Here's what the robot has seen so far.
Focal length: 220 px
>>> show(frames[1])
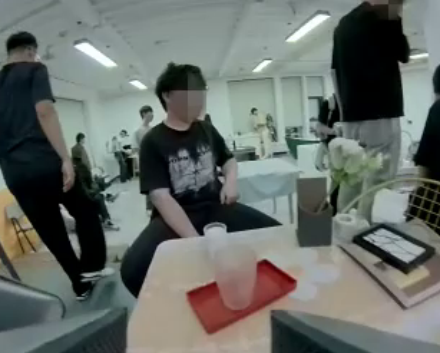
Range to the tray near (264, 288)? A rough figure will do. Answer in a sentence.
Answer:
In this image, the depth of the tray near (264, 288) is roughly 0.4 meters.
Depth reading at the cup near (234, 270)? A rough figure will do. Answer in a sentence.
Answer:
In this image, the depth of the cup near (234, 270) is roughly 0.3 meters.
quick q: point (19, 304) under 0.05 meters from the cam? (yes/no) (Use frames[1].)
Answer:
no
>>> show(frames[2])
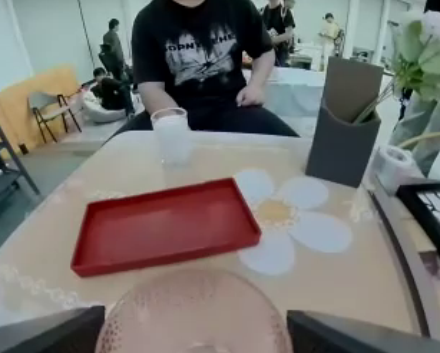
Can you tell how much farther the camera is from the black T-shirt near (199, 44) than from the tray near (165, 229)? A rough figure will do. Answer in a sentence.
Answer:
Behind the tray near (165, 229), at a greater camera distance, sits the black T-shirt near (199, 44), by 0.5 meters.
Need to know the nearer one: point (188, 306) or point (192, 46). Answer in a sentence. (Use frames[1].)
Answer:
Between point (188, 306) and point (192, 46), the one that comes first in depth is point (188, 306).
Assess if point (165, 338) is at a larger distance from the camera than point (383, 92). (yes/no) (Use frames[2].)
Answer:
no
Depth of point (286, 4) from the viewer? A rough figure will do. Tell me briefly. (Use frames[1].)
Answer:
Point (286, 4) appears at a camera distance of 2.4 meters.
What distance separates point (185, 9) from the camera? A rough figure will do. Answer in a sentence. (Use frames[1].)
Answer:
The estimated depth of point (185, 9) from the camera is 2.3 meters.
